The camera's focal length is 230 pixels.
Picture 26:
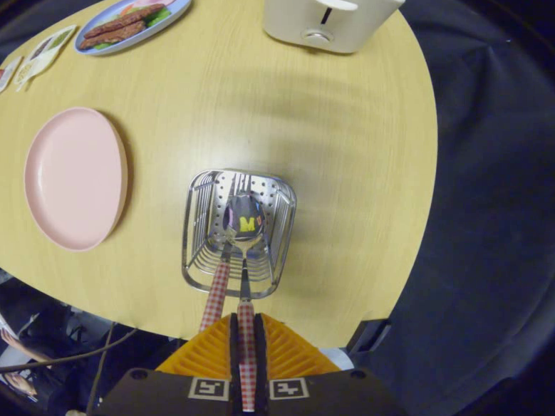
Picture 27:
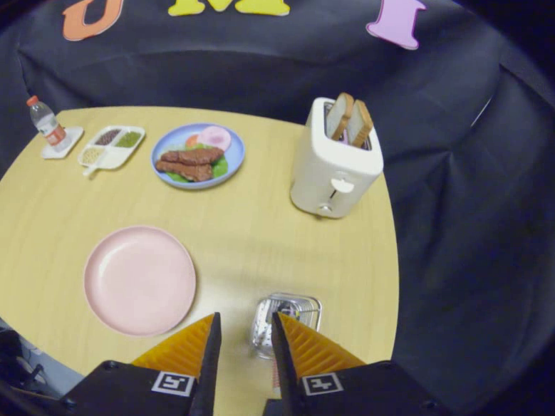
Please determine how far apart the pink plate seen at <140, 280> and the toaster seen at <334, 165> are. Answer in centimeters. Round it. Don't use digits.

thirty-seven centimetres

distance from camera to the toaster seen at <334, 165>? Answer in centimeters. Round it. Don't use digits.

thirty-two centimetres

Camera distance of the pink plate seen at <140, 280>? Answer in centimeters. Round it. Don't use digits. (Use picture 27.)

thirty-one centimetres

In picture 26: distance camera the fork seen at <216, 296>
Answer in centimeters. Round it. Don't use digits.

fifteen centimetres

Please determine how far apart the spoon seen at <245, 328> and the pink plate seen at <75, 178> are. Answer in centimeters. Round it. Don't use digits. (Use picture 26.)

thirty-one centimetres

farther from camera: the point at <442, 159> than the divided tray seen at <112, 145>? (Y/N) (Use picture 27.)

Y

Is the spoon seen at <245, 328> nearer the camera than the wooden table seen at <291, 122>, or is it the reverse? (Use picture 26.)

the spoon

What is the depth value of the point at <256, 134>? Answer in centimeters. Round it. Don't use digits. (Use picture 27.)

fifty-six centimetres

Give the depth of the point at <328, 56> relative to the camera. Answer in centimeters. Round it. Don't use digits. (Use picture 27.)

forty-eight centimetres

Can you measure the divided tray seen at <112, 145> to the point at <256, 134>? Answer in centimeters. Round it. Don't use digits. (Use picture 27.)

thirty-seven centimetres

